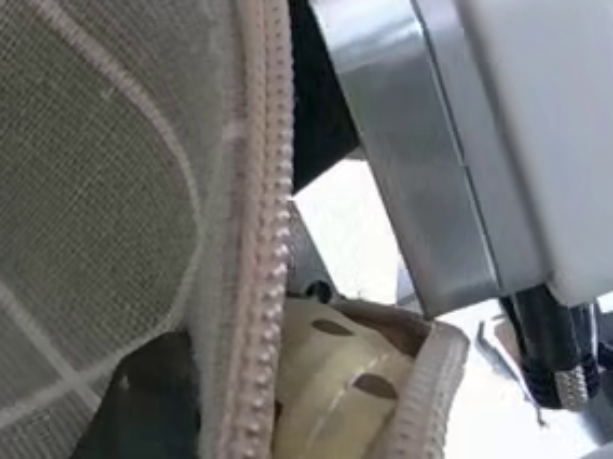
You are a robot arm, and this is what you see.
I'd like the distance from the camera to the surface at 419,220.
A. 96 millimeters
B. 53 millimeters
A
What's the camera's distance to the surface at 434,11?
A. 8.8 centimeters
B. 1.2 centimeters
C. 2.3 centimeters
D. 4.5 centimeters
A
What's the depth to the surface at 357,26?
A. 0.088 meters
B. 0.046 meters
A
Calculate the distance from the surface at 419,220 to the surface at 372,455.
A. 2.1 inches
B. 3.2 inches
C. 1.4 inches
C
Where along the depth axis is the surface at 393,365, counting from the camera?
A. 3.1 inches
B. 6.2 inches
A
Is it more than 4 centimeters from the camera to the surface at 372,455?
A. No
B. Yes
B
